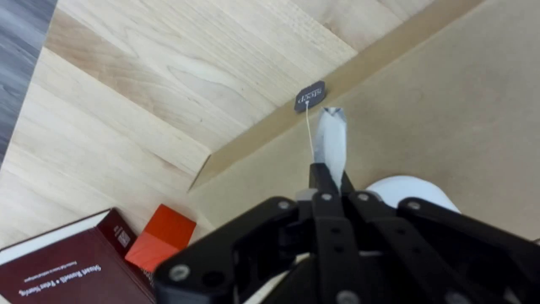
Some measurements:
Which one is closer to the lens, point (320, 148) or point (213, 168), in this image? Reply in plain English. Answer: Point (320, 148), it seems.
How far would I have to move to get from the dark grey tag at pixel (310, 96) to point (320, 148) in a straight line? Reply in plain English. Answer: Roughly 101 mm.
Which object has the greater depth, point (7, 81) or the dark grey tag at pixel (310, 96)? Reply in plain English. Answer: I think point (7, 81).
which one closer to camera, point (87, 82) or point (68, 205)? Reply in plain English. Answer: Point (87, 82) is nearer the lens.
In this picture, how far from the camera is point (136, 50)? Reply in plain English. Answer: It's 298 mm away.
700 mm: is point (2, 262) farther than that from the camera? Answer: No.
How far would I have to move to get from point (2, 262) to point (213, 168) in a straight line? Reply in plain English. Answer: Best guess: 322 mm.
